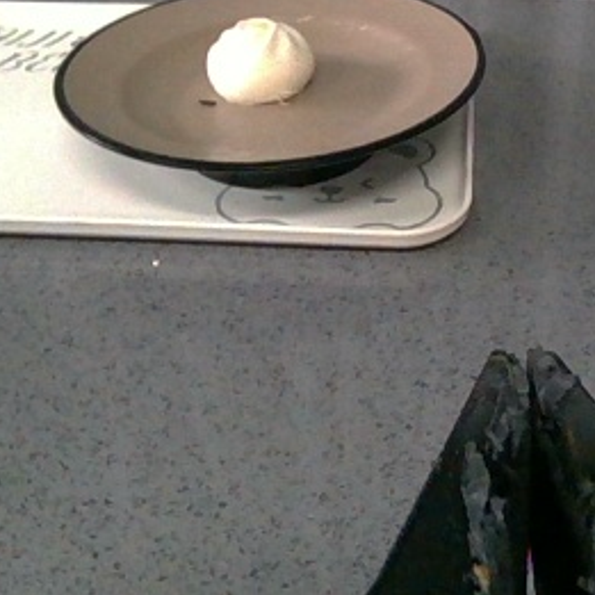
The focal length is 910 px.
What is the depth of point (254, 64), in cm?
47.6
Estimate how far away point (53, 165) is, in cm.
47.1
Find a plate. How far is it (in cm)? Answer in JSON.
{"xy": [397, 62], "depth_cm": 51.7}
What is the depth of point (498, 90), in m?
0.559
